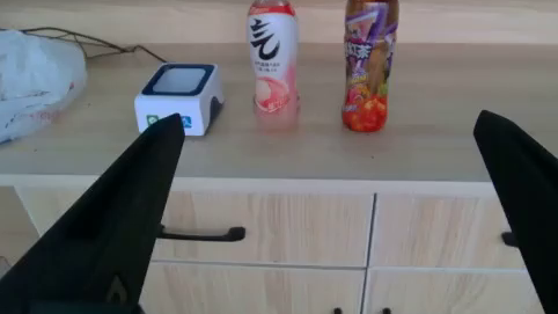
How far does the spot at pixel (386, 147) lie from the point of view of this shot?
500 millimeters from the camera.
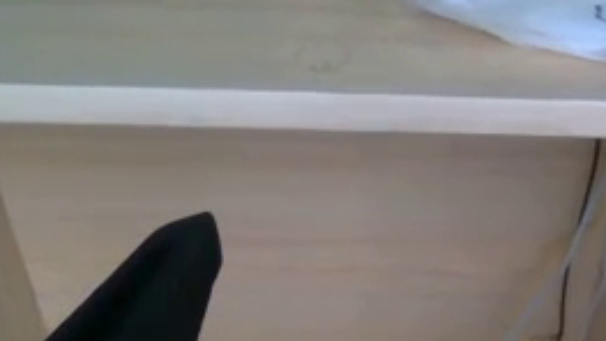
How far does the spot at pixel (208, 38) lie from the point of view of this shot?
426 millimeters from the camera.
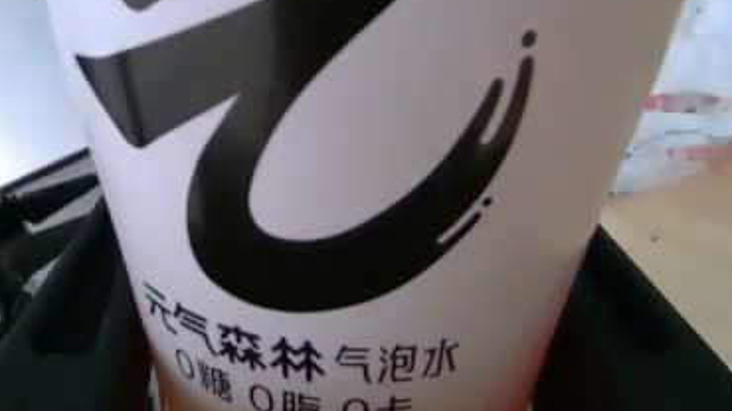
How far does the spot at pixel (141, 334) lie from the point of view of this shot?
87 millimeters from the camera.
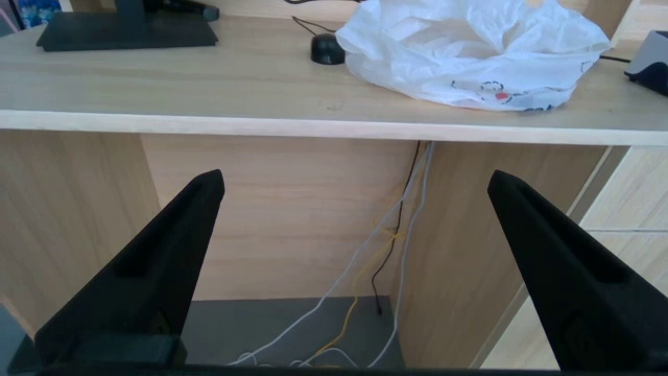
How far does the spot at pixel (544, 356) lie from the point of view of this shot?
668 millimeters from the camera.
